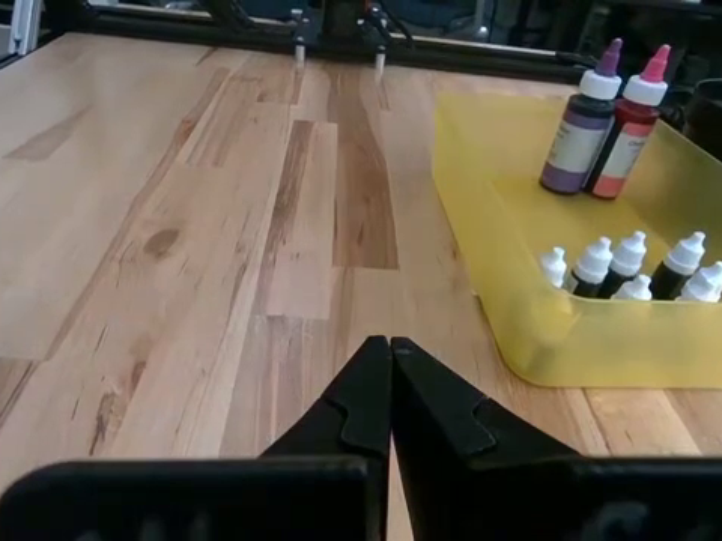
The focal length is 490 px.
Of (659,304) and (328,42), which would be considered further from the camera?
(328,42)

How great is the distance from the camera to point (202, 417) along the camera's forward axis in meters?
0.215

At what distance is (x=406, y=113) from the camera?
0.540 metres

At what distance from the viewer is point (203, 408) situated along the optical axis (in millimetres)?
218

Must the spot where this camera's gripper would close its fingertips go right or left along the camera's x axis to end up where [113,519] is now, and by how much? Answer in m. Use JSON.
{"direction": "left", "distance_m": 0.024}

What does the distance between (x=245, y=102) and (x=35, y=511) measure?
1.719 feet

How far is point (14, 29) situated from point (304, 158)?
424 millimetres

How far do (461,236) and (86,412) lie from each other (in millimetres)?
248

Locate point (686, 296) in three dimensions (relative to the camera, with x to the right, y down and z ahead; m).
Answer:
(0.183, 0.015, 0.279)

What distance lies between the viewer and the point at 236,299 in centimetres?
27.6

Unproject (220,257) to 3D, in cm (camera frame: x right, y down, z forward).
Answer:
(-8.9, -0.8, 30.3)

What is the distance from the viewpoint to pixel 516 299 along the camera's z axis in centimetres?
24.6

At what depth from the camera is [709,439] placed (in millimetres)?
241

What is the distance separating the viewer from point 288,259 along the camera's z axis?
310 mm

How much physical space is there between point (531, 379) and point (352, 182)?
21.6 cm

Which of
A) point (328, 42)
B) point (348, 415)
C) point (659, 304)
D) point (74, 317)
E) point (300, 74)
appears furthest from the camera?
point (328, 42)

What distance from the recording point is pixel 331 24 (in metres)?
0.646

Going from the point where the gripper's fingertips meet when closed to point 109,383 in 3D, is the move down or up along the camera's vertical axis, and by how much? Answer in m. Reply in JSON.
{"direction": "down", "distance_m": 0.034}

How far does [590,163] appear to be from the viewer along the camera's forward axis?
41.1cm

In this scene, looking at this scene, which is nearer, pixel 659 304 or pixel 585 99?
pixel 659 304

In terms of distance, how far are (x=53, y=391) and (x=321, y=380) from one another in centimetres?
12.3

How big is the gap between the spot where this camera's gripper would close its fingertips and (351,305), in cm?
17.5

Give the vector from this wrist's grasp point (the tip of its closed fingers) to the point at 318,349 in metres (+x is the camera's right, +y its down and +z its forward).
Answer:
(-0.029, 0.022, 0.145)

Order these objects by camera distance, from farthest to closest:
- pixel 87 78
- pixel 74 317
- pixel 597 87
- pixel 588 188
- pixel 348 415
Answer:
pixel 87 78 > pixel 588 188 > pixel 597 87 > pixel 74 317 > pixel 348 415

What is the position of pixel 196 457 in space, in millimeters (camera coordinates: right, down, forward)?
(-69, 78, 199)

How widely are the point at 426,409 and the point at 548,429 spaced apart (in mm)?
189

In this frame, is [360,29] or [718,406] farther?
[360,29]
